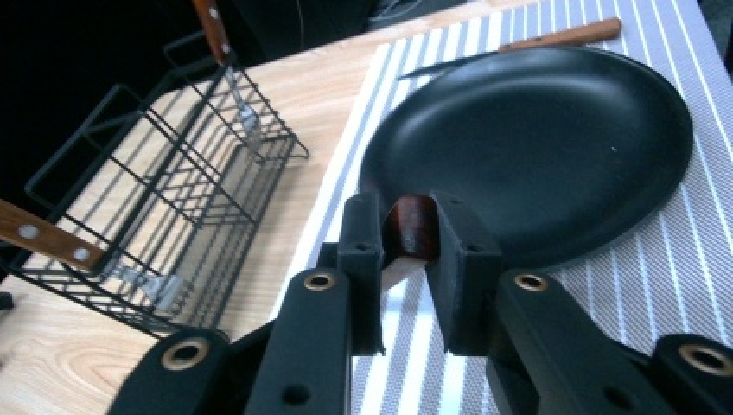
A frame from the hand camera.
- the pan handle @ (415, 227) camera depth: 9.5 centimetres
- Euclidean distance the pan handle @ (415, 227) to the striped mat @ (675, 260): 18.2 centimetres
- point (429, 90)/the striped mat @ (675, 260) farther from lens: point (429, 90)
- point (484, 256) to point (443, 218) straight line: 1.9 centimetres
